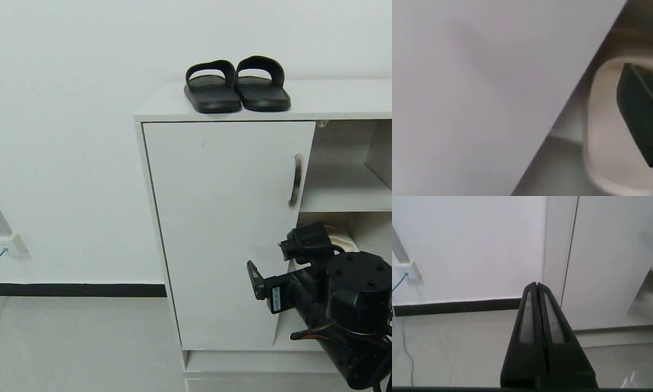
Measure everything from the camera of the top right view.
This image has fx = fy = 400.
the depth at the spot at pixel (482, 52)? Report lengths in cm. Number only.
26.3
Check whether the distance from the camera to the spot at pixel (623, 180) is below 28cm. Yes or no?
no
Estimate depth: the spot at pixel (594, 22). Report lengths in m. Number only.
0.234
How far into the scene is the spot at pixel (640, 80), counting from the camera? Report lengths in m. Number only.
0.123
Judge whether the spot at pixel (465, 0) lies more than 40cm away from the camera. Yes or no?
no
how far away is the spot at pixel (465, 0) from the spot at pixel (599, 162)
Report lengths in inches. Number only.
9.4
